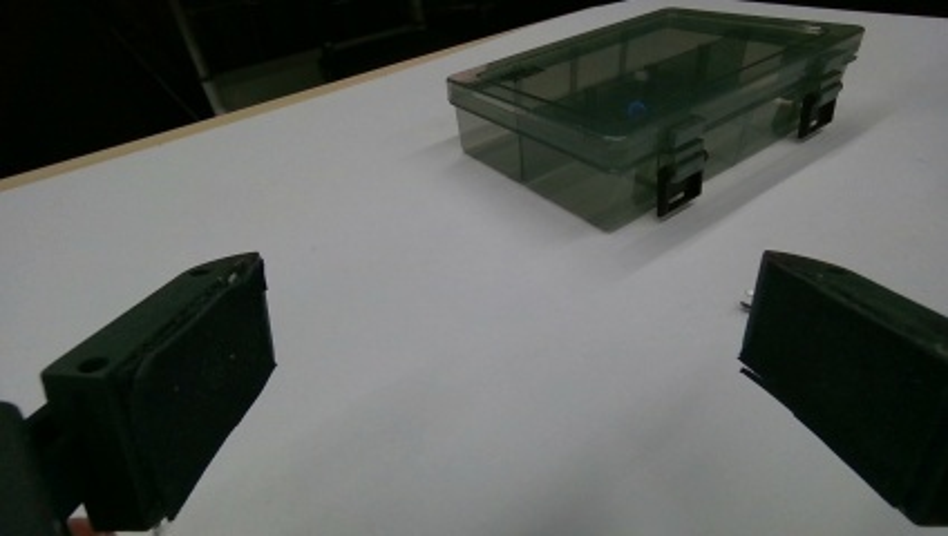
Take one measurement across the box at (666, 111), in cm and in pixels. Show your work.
Physical size ≈ 21.1 cm
Opposite edges: (492, 166), (855, 53)
Size in pixels = sqrt((855 - 492)^2 + (166 - 53)^2) = 380 px
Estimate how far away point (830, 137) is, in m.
0.28
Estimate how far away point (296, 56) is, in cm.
157.2
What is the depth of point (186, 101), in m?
1.59
